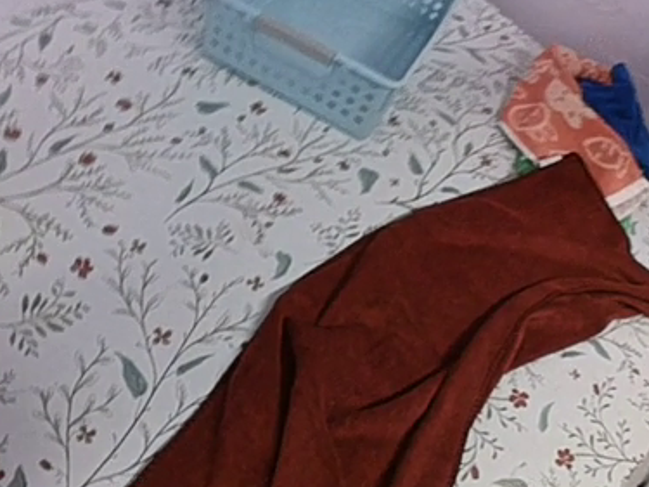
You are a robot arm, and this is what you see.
dist the surface at x=52, y=174 to the surface at x=321, y=442 - 29 centimeters
camera proximity the surface at x=404, y=63 vs the surface at x=52, y=174 - The surface at x=52, y=174
the surface at x=544, y=66 z distance from camera - 67 centimeters
the surface at x=175, y=163-the surface at x=321, y=442 closer to camera - The surface at x=321, y=442
the surface at x=629, y=361 range from camera - 50 centimeters
the surface at x=544, y=66 → the surface at x=404, y=63 length - 18 centimeters
estimated depth of the surface at x=206, y=411 - 37 centimeters
